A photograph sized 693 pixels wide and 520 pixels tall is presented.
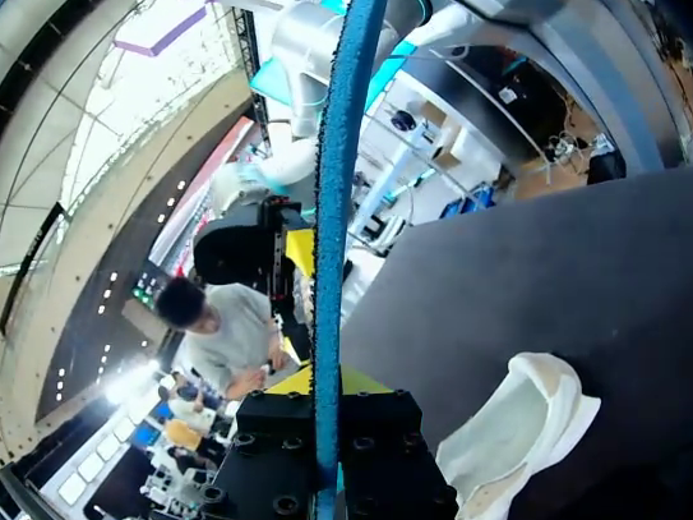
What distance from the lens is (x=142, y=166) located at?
4.34 meters

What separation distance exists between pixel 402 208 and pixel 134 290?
6815 millimetres

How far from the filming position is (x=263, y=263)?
270mm

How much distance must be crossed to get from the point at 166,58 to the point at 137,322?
6289 millimetres

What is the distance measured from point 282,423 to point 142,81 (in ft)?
19.79

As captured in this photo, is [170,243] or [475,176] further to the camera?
[170,243]

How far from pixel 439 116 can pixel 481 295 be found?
8.825 ft

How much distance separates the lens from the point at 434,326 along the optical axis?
20.49 inches

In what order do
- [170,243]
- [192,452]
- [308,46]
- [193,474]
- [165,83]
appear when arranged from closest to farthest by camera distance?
1. [308,46]
2. [193,474]
3. [192,452]
4. [165,83]
5. [170,243]

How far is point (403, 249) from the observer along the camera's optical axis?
3.140 ft

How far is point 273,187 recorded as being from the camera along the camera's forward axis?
38.9 cm

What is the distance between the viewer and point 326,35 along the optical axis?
28.3 centimetres

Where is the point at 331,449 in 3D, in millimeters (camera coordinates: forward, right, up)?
(62, -3, -53)

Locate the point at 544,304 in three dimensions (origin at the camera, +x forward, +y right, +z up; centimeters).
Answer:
(29.9, 27.7, -6.1)

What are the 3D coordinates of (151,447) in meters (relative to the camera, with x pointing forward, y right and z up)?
(3.355, -3.862, -3.820)

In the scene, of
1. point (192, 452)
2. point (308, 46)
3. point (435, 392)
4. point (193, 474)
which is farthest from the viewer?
point (192, 452)

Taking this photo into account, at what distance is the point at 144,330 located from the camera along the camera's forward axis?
540.0 centimetres

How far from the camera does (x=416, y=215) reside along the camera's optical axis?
350.3 centimetres

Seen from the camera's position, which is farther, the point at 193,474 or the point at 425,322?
the point at 193,474

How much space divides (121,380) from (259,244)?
7535mm

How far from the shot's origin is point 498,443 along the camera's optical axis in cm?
18.3

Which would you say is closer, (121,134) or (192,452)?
(192,452)

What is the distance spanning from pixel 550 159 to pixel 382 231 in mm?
2198
